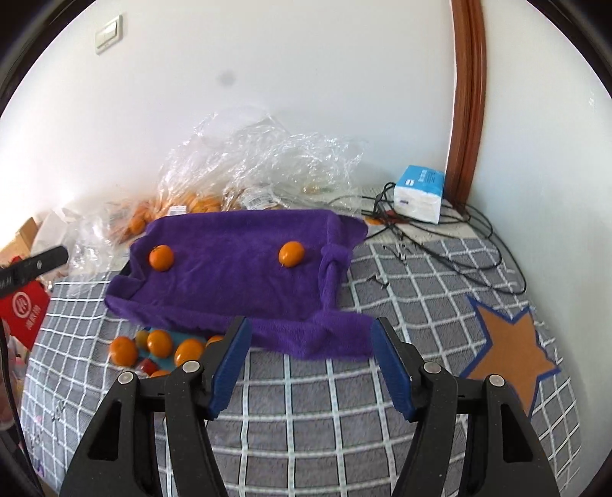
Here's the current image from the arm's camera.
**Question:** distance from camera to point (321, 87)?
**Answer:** 37.6 cm

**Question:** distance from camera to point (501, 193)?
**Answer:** 36.0 cm

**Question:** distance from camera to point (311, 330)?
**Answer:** 21.3 cm

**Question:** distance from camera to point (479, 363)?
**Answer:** 19.0 cm

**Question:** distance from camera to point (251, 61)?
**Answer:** 32.6 cm

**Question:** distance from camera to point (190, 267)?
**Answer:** 32.6 cm

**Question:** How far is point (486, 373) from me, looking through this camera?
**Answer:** 17.9 cm

